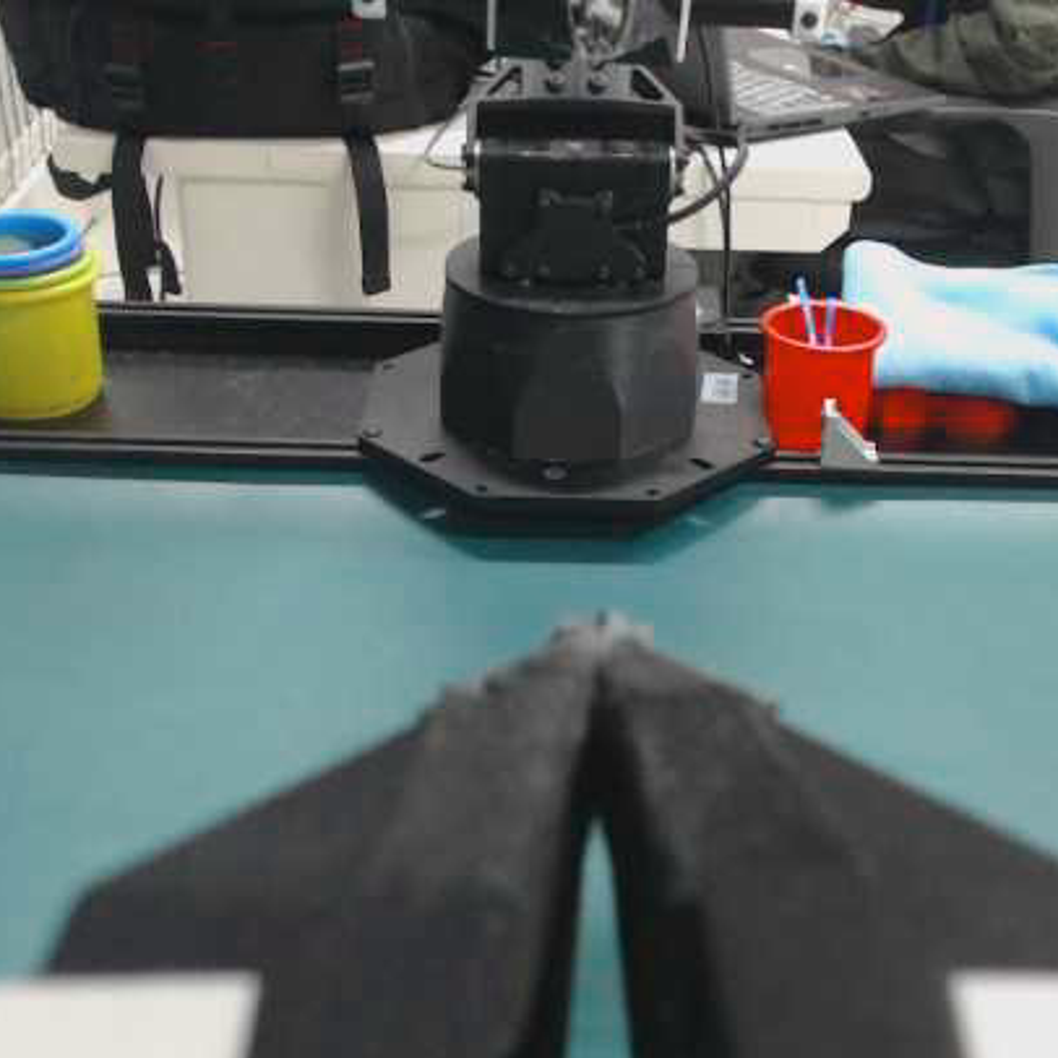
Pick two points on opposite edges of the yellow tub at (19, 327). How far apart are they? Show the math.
Actual size ≈ 7.7 cm
Edge pixels: (17, 281), (34, 418)
Apparent size = √((34 − 17)² + (418 − 281)²) = 138 px
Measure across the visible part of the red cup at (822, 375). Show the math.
Actual size ≈ 5.8 cm
Edge pixels: (762, 375), (871, 375)
Apparent size = 871 − 762 = 109 px
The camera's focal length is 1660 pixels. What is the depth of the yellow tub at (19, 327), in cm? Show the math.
Depth = focal length × actual size / apparent size = 1660 × 7.7 / 138 = 92.6 cm
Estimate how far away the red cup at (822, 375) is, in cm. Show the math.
Depth = focal length × actual size / apparent size = 1660 × 5.8 / 109 = 88.3 cm
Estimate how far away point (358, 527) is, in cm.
80.2
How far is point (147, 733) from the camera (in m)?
0.644
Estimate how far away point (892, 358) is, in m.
0.899
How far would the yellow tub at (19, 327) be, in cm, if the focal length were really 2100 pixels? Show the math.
Depth = focal length × actual size / apparent size = 2100 × 7.7 / 138 = 117.2 cm
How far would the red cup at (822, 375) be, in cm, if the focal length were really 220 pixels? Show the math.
Depth = focal length × actual size / apparent size = 220 × 5.8 / 109 = 11.7 cm
